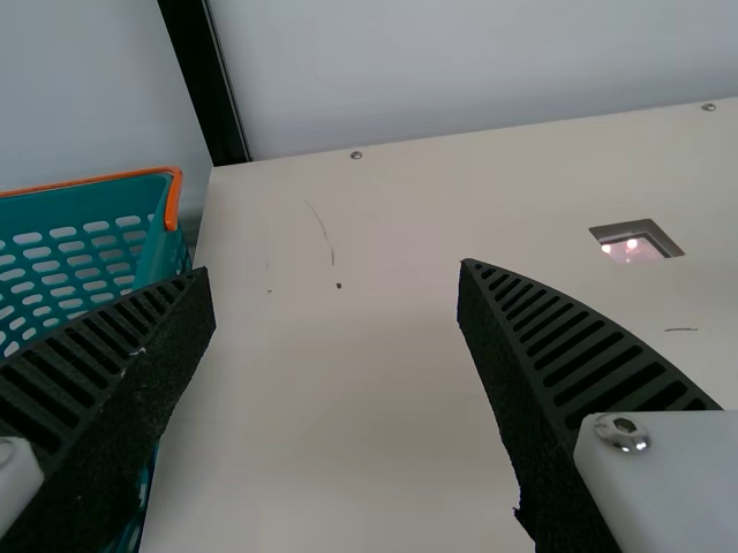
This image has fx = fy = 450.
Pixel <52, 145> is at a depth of 52 centimetres.
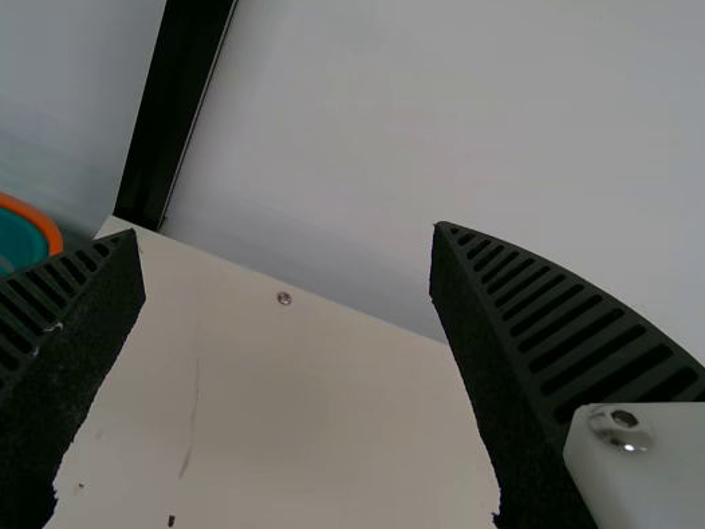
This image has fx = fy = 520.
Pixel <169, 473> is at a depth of 35 centimetres.
